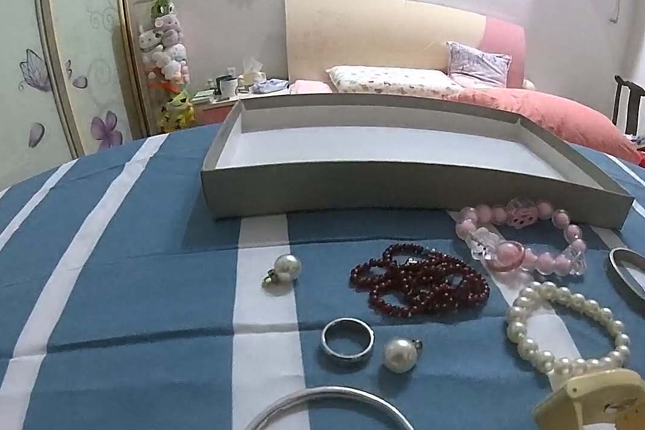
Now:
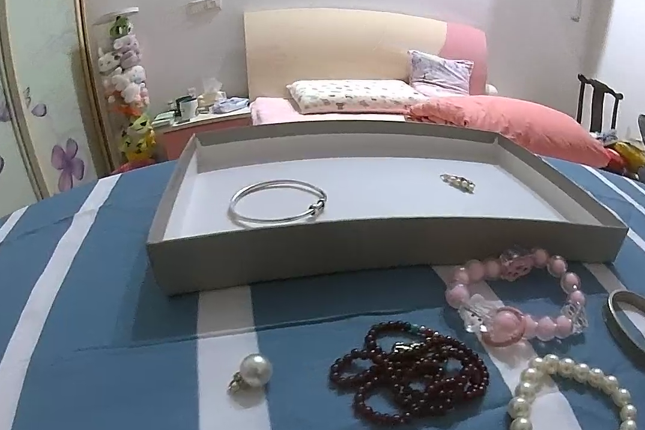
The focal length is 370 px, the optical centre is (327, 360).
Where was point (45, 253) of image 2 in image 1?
[98, 192]
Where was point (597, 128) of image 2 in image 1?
[632, 131]
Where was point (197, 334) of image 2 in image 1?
[239, 245]
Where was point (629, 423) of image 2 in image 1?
[622, 348]
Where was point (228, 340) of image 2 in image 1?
[265, 250]
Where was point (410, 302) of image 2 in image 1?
[425, 233]
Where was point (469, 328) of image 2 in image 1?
[475, 256]
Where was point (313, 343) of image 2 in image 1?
[338, 255]
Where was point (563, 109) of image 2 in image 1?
[598, 108]
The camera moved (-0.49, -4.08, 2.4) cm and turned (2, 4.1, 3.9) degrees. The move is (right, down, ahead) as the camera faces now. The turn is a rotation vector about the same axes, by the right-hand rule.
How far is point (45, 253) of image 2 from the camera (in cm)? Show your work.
Same point in image 1: (98, 192)
Lens distortion: too large to triangulate
Depth ≈ 22.8 cm
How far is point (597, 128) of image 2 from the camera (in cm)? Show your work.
Same point in image 1: (632, 131)
Lens distortion: too large to triangulate
Depth ≈ 165.9 cm
